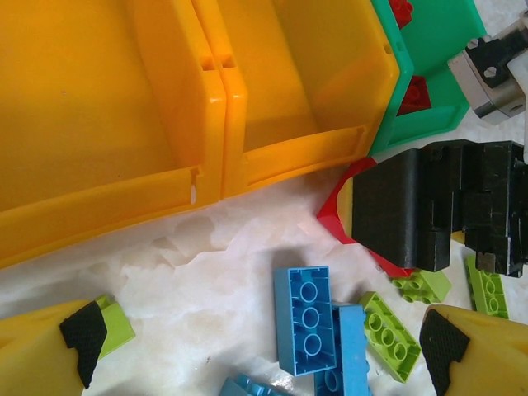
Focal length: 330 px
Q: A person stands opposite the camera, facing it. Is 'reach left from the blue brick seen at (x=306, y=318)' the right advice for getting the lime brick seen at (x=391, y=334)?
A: Yes.
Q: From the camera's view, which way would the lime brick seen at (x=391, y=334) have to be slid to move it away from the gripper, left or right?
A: Right.
